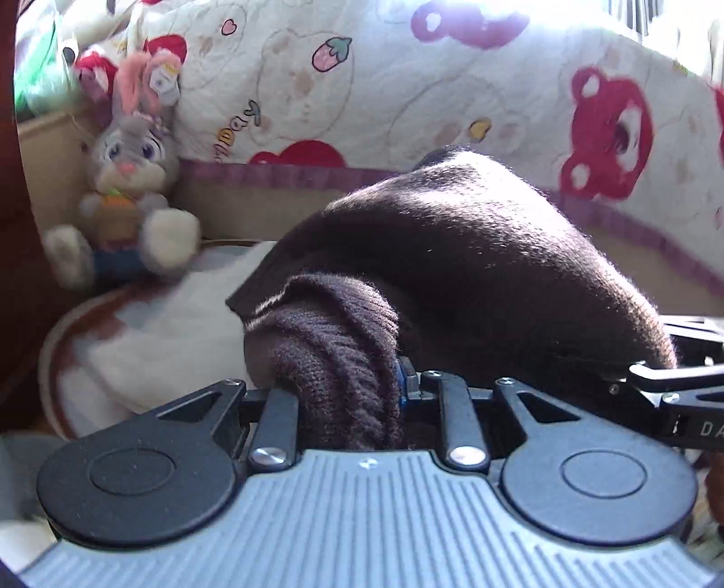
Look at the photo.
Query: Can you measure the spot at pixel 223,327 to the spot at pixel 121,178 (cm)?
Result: 39.7 centimeters
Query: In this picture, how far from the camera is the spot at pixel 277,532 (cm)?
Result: 4.7 centimeters
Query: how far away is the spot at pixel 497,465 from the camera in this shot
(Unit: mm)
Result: 65 millimeters
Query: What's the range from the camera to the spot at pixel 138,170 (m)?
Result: 0.503 meters
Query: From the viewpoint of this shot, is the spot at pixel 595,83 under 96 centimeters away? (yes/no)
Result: yes
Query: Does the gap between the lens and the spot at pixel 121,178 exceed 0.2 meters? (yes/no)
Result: yes
